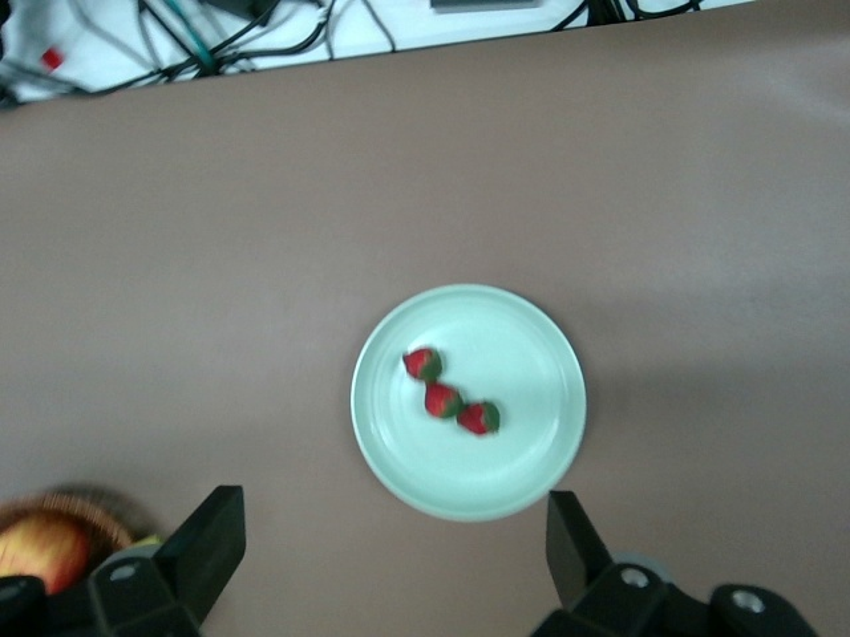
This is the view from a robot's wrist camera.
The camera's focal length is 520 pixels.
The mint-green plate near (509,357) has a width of 19.9 cm.
